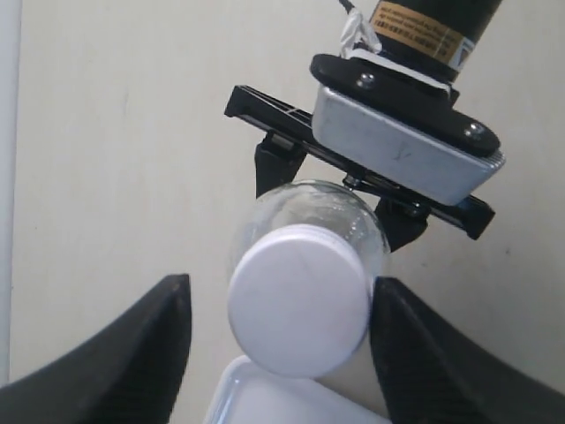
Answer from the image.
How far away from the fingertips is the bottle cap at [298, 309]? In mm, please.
Roughly 5 mm
